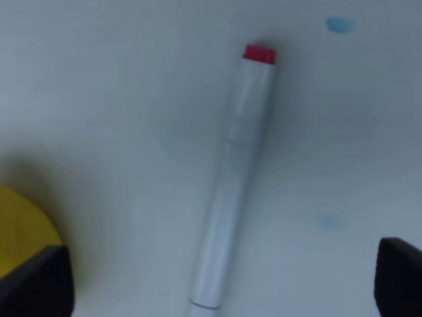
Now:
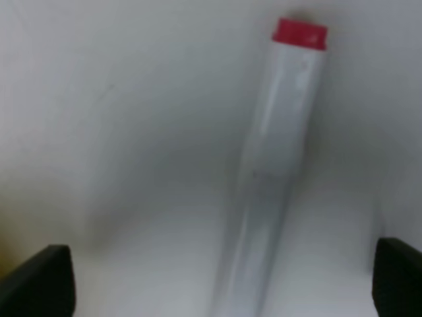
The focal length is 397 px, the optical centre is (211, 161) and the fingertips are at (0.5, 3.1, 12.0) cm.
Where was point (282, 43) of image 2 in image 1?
[248, 60]
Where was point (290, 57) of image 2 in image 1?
[253, 68]
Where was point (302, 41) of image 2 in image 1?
[260, 59]
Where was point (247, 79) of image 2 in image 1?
[225, 82]
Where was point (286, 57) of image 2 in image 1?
[250, 68]
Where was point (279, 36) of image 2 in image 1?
[246, 55]
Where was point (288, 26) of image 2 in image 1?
[251, 49]
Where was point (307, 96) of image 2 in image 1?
[264, 93]
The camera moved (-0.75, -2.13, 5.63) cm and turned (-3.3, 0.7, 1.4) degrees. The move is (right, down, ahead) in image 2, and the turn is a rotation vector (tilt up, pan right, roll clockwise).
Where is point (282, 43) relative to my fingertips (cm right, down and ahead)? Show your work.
Same point in image 1: (248, 60)
Lens distortion: small
With the camera's turn undone = (248, 60) rotated by (3.3, -0.7, -1.4) degrees = (241, 35)
Shift in x = 241 - 282 = -41 px
Pixels from centre = 241 - 211 = 30 px
Depth = (focal length * move right - pixels from centre * move ahead) / shift = (397 * (-0.75) - 30 * 5.63) / (-41) = (-297.75 - 168.9) / (-41) = -466.65 / (-41) = 11.4 cm
Right of the camera = (x - centre x) * depth / focal length = (282 - 211) * 11.4 / 397 = 2.0 cm
Down from the camera = (y - centre y) * depth / focal length = (43 - 161) * 11.4 / 397 = -3.4 cm
Offset = (right, down, depth) - fingertips = (2.0, -3.4, 11.4) - (0.5, 3.1, 12.0) = (1.5, -6.5, -0.6) cm
Between the fingers? no
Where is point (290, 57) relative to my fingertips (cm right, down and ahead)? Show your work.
Same point in image 1: (253, 68)
Lens distortion: small
With the camera's turn undone = (253, 68) rotated by (3.3, -0.7, -1.4) degrees = (246, 43)
Shift in x = 246 - 290 = -44 px
Pixels from centre = 246 - 211 = 35 px
Depth = (focal length * move right - pixels from centre * move ahead) / shift = (397 * (-0.75) - 35 * 5.63) / (-44) = (-297.75 - 197.05) / (-44) = -494.8 / (-44) = 11.2 cm
Right of the camera = (x - centre x) * depth / focal length = (290 - 211) * 11.2 / 397 = 2.2 cm
Down from the camera = (y - centre y) * depth / focal length = (57 - 161) * 11.2 / 397 = -2.9 cm
Offset = (right, down, depth) - fingertips = (2.2, -2.9, 11.2) - (0.5, 3.1, 12.0) = (1.7, -6.0, -0.8) cm
Between the fingers? no
